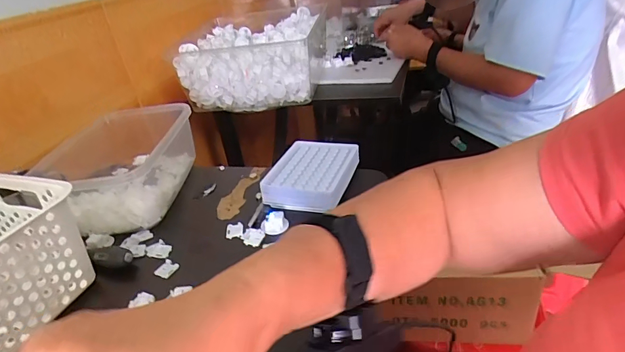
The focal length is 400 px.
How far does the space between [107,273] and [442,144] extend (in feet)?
2.650

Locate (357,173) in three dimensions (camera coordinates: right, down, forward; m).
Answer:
(0.064, -0.004, 0.565)

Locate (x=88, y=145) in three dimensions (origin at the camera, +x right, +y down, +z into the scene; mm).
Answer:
(-380, -52, 673)

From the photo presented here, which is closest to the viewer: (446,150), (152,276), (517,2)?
(152,276)

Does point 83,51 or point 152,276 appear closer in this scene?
point 152,276

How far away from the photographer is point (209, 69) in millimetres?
776

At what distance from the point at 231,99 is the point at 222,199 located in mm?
316

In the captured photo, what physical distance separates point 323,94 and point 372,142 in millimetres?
205

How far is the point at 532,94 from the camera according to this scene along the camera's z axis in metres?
0.851

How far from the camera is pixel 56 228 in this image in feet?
1.249

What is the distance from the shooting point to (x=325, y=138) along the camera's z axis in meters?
0.962

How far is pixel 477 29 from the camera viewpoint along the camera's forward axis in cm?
92.0

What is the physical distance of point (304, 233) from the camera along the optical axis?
0.255 m

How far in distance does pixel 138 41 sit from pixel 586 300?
2.587 feet

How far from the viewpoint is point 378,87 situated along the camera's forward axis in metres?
0.887

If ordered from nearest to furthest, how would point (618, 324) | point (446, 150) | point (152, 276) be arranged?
point (618, 324), point (152, 276), point (446, 150)

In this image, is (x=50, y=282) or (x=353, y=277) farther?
(x=50, y=282)

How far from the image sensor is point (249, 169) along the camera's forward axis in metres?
0.605

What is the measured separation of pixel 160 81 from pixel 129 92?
62mm

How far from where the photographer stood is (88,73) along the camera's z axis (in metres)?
0.734

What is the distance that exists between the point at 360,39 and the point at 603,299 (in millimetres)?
1122

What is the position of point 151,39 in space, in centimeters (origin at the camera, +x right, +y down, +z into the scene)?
(-32.1, -27.2, 79.4)

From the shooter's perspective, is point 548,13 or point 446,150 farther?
point 446,150
